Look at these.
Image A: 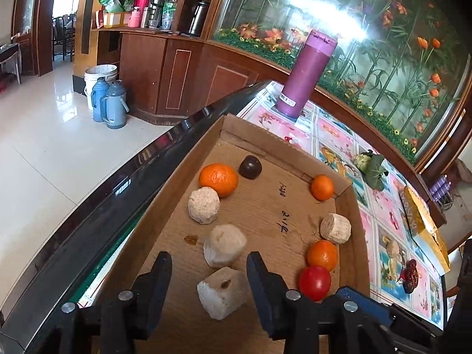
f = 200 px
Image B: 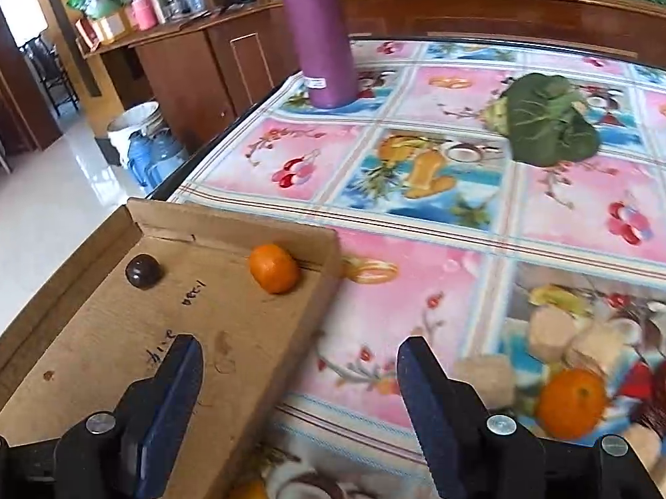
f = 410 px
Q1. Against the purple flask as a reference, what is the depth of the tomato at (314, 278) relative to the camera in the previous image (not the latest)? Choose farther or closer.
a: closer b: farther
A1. a

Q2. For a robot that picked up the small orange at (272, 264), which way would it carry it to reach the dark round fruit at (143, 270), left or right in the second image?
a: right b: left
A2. b

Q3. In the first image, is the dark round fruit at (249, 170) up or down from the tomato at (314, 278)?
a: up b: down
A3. a

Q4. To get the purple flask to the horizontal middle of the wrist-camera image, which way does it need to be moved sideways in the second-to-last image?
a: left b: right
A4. a

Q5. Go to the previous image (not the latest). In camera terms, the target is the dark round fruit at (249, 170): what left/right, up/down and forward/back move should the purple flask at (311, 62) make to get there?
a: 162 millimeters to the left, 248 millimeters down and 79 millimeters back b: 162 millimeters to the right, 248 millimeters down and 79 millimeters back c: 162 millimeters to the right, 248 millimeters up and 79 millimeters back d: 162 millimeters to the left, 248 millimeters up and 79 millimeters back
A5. a

